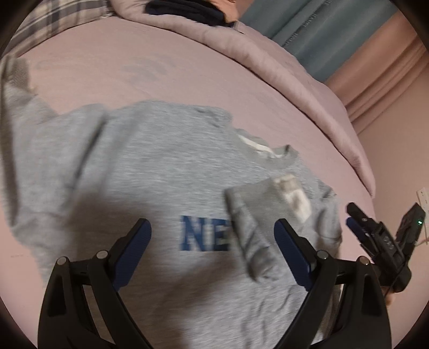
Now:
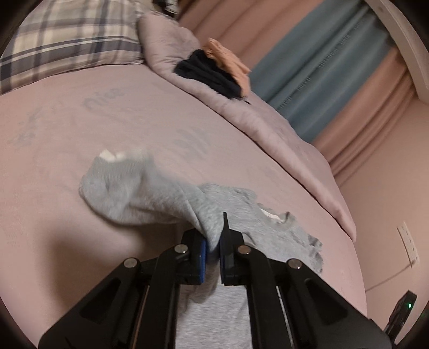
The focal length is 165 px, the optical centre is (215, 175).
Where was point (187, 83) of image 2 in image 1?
[159, 19]
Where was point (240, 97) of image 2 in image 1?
[227, 24]
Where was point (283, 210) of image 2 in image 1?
[281, 142]
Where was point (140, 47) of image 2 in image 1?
[106, 2]
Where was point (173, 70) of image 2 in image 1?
[144, 11]
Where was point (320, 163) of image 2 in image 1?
[334, 101]
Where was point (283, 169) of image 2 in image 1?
[287, 100]
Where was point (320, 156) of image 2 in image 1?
[334, 95]
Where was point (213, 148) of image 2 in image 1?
[177, 69]
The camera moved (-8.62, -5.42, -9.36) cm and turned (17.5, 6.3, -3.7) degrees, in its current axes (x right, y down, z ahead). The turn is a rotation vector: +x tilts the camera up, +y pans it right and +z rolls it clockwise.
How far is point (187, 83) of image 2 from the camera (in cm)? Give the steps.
In image 1: (159, 19)
Lens distortion: too large to triangulate
Depth by eye ≈ 52.6 cm
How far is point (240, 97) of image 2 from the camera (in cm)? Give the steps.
In image 1: (227, 24)
Lens distortion: too large to triangulate
Depth by eye ≈ 59.7 cm
